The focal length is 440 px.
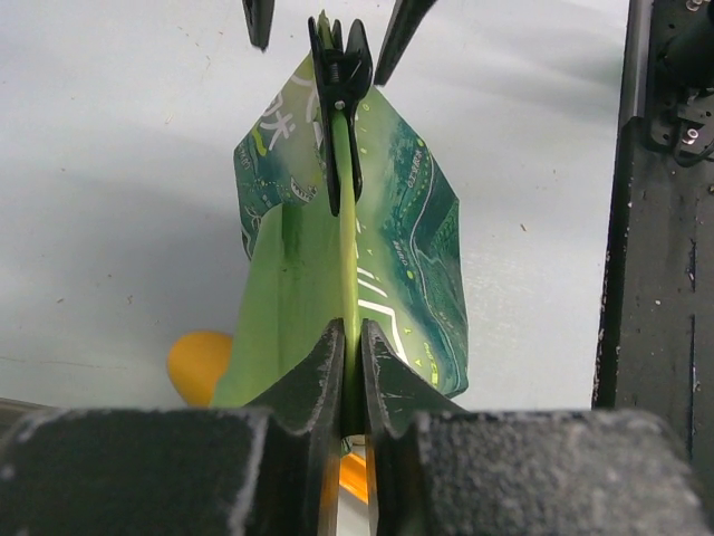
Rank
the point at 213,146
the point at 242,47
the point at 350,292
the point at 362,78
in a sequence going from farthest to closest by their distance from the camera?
the point at 242,47
the point at 213,146
the point at 362,78
the point at 350,292

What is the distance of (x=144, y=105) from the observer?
388 millimetres

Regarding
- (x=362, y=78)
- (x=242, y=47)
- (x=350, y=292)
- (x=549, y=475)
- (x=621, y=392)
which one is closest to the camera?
(x=549, y=475)

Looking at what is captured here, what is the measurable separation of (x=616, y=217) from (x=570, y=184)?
5.0 cm

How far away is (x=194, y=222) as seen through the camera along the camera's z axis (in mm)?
358

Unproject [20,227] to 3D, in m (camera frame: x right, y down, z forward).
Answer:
(-0.274, -0.038, 0.346)

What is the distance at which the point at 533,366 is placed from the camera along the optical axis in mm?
345

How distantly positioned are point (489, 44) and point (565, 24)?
0.301 ft

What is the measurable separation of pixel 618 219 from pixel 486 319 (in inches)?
6.37

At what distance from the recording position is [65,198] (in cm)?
35.6

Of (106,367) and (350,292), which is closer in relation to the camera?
(350,292)

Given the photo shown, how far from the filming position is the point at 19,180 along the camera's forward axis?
35.7 cm

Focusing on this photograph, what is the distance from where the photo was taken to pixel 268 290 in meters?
0.189

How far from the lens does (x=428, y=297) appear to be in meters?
0.226

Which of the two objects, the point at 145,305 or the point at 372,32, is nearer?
the point at 145,305

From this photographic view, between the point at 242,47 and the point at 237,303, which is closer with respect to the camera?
the point at 237,303

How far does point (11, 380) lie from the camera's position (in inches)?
12.25

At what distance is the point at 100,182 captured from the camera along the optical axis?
36.2 centimetres

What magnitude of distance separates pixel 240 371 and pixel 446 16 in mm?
432

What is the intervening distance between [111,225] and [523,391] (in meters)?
0.356

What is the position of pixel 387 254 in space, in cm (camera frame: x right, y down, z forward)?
(1.2, -1.0, 21.1)

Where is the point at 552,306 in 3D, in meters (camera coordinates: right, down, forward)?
(0.159, 0.027, 0.362)

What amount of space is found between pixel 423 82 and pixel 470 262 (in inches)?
7.32
